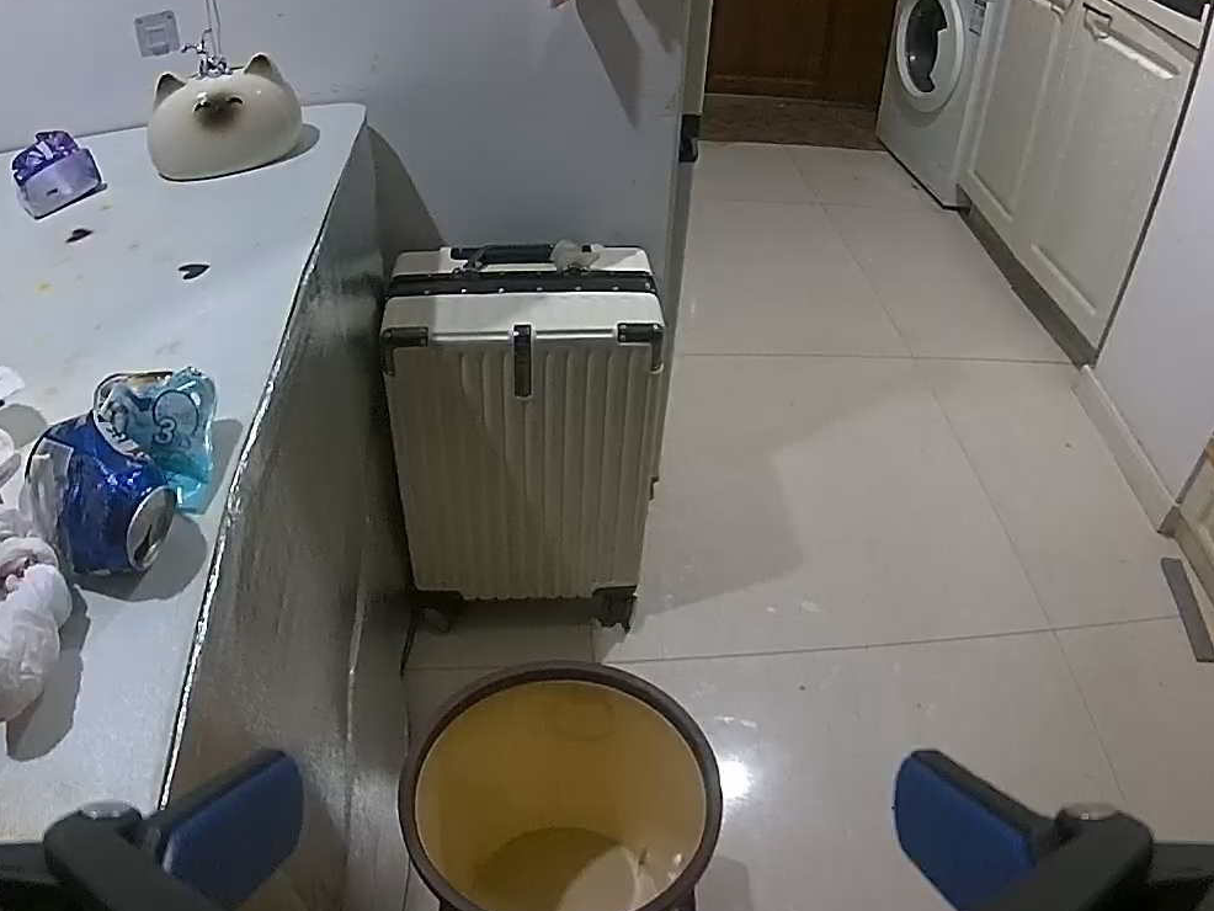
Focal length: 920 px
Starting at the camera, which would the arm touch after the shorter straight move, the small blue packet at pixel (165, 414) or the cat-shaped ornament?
the small blue packet

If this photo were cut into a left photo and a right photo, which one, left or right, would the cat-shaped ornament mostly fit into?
left

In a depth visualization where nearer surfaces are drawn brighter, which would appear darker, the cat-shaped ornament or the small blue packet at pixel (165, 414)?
the cat-shaped ornament

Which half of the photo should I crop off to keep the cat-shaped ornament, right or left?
right

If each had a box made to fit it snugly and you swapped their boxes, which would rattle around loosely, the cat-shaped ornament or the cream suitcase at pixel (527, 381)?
the cat-shaped ornament

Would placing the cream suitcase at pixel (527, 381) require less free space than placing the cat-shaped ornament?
no

